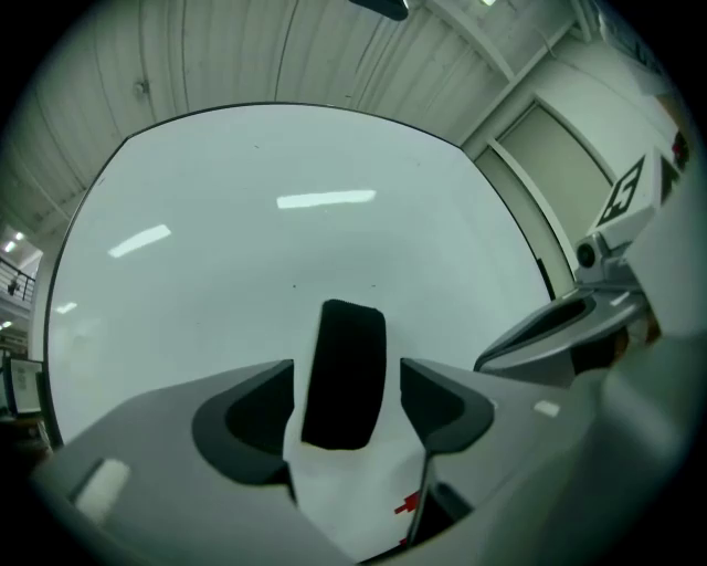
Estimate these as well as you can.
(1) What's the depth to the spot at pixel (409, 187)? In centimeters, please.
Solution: about 24.4 centimeters
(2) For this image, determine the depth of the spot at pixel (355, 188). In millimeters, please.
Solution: about 204 millimeters
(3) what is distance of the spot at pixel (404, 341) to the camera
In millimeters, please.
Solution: about 155 millimeters
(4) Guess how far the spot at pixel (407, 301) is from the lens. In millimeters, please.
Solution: about 171 millimeters
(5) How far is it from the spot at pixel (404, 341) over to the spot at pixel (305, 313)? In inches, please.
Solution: about 3.9 inches
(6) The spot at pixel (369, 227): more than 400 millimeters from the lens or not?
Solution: no
